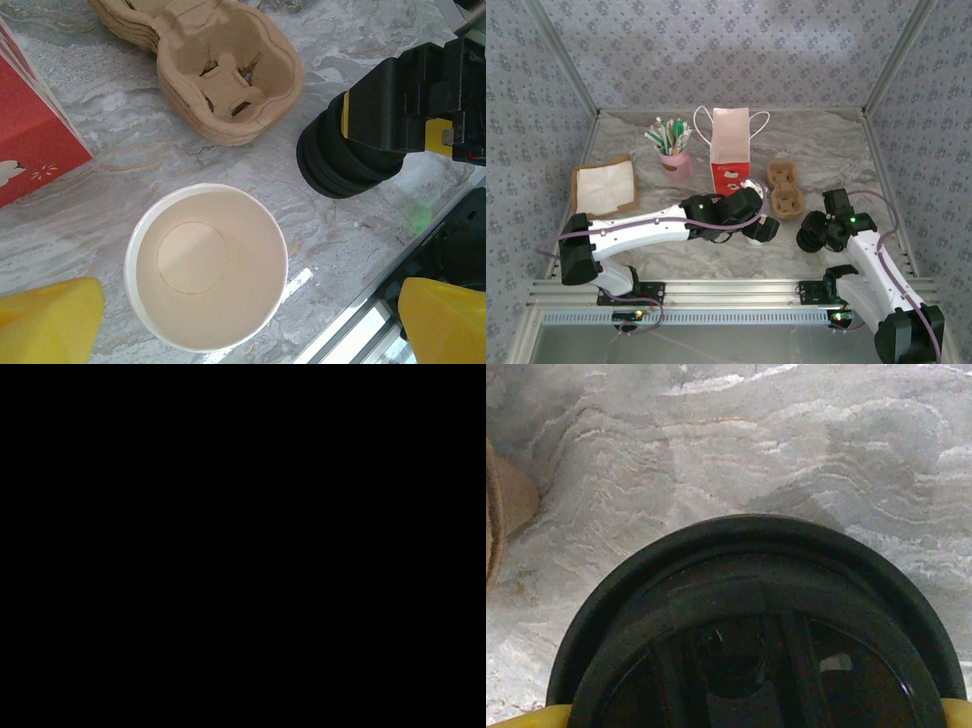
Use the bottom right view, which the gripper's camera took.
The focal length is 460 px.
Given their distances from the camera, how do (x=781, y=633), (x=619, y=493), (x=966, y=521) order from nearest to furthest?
(x=781, y=633)
(x=966, y=521)
(x=619, y=493)

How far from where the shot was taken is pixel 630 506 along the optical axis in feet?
0.50

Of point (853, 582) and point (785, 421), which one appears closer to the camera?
point (853, 582)

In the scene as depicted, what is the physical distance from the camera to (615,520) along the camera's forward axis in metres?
0.16

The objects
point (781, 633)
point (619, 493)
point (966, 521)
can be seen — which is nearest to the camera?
point (781, 633)

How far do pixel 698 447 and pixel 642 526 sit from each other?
0.03 meters

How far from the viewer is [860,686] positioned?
80mm

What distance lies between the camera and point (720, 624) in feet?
0.26

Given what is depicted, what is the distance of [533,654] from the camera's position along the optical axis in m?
0.18

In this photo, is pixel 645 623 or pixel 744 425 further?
pixel 744 425

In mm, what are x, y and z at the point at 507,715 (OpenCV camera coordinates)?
(-89, 68, 188)

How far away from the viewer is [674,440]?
0.14 metres

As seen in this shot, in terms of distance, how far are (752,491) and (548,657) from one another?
0.332 feet

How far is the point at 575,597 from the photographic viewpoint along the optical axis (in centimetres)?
16.7

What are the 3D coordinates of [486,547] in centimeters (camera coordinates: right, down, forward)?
(-5.9, 0.0, 11.4)

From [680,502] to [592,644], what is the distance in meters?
0.06

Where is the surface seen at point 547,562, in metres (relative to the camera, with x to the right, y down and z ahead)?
(-0.065, 0.006, 0.167)

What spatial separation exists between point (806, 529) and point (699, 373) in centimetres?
7.0

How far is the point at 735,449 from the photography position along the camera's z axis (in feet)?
0.46

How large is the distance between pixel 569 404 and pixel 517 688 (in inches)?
4.37

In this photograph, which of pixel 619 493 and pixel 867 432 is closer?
pixel 867 432

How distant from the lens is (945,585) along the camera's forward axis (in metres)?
0.13

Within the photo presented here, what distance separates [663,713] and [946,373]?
0.353 feet
